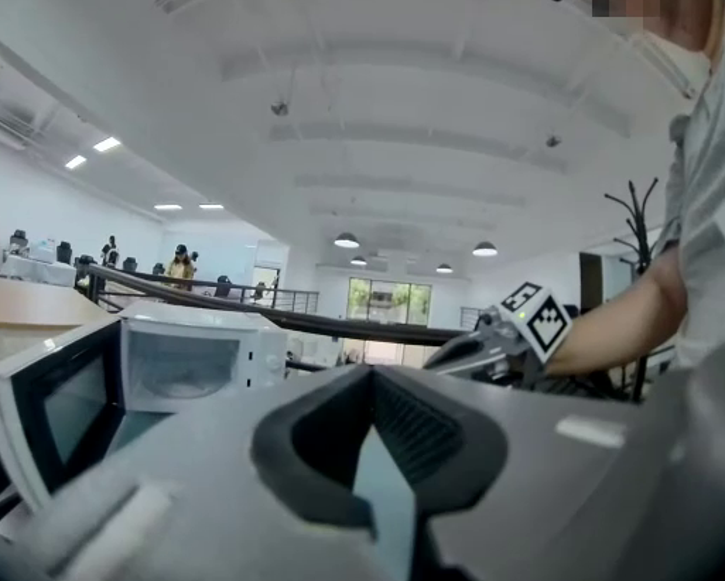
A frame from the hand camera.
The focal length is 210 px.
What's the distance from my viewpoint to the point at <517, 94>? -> roughly 5.9 feet
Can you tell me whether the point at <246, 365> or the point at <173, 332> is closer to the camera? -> the point at <173, 332>
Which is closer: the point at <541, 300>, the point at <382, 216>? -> the point at <541, 300>
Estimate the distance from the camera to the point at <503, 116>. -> roughly 7.6 feet
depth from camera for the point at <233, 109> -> roughly 7.7 feet
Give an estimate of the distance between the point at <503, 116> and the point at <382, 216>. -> roughly 12.7 feet
